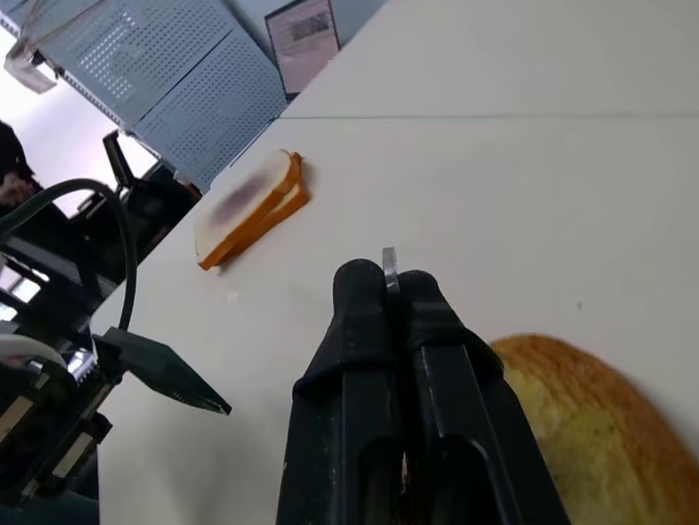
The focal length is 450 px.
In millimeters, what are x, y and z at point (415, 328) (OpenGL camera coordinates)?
(11, -11, -73)

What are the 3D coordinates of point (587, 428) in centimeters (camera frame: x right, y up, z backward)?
(7.5, -5.2, -14.2)

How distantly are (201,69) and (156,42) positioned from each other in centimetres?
13.8

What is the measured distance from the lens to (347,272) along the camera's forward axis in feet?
0.316

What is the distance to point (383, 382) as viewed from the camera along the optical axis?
62mm

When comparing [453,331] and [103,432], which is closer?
[453,331]

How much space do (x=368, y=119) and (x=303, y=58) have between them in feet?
2.227

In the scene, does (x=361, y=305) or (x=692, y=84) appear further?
(x=692, y=84)

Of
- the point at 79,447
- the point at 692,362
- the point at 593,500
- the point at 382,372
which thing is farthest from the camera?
the point at 79,447

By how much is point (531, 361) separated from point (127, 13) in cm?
142.9

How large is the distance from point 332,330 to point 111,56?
4.740ft

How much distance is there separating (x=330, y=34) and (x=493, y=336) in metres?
0.886

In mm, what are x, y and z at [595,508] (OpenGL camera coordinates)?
(70, -70, -127)

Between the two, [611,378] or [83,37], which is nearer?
[611,378]

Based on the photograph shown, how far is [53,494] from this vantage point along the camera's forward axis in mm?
196

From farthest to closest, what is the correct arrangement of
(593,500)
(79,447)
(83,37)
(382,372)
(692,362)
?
(83,37), (79,447), (692,362), (593,500), (382,372)

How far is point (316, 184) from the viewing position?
43.9 cm

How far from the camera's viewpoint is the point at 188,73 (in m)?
1.331

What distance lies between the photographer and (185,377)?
17.9 centimetres

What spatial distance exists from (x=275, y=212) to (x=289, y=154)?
3.05 inches

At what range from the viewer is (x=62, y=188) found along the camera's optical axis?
217 millimetres

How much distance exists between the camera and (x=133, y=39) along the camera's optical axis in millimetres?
1230

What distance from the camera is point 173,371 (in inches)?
7.07
